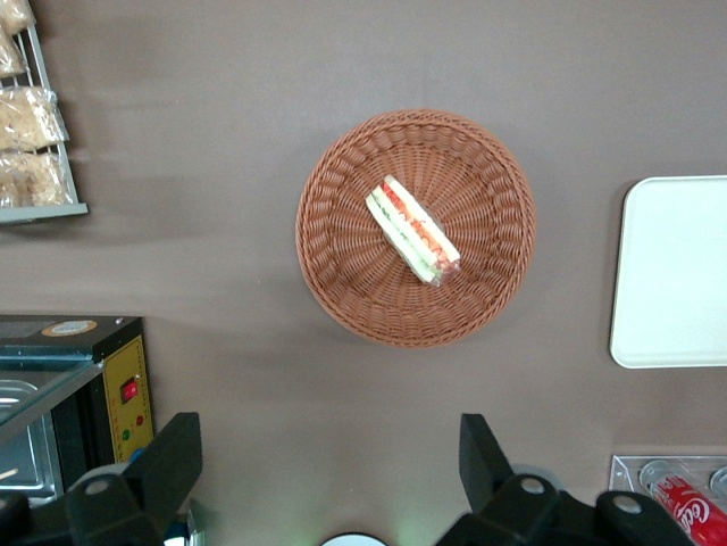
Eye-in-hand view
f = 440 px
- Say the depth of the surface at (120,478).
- 10.8 centimetres
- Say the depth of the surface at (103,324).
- 58.2 centimetres
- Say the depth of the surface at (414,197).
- 56.2 centimetres
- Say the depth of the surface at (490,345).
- 62.7 centimetres
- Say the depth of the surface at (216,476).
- 68.0 centimetres
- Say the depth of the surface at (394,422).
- 65.6 centimetres
